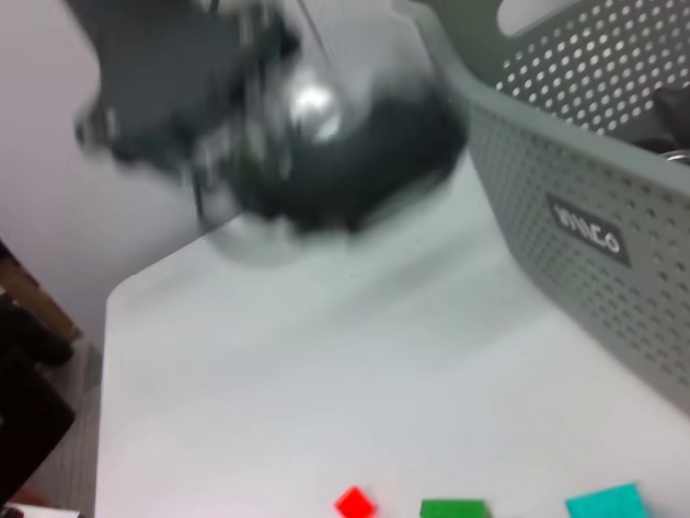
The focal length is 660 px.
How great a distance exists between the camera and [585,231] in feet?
0.954

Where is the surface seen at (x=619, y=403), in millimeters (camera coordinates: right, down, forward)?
(138, 73, 334)

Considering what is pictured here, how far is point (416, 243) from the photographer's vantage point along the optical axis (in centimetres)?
52.6

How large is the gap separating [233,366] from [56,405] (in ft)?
1.191

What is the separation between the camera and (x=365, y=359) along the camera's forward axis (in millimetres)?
444

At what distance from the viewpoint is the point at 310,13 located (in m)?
0.687

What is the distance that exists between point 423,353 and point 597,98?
0.211 meters

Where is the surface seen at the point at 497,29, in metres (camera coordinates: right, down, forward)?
(0.095, -0.143, 0.414)

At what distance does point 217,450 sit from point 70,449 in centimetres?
168.9

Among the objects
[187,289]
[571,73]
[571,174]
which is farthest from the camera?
[187,289]

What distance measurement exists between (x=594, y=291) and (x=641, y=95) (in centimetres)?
21.0

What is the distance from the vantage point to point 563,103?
0.449 m

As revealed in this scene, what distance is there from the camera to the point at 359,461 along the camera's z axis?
14.88 inches

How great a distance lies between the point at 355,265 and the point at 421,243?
0.057 metres

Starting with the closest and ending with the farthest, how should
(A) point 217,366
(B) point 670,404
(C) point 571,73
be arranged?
(B) point 670,404, (C) point 571,73, (A) point 217,366

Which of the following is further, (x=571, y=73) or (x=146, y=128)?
(x=571, y=73)

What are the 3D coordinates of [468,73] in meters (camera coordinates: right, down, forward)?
(0.061, -0.091, 0.328)

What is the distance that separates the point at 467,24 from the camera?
40.5cm

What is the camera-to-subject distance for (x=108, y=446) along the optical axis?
0.496 metres

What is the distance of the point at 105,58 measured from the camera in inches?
12.24

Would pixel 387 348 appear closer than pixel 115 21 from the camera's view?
No

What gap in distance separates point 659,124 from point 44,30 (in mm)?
542

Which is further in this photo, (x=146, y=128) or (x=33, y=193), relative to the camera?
(x=33, y=193)
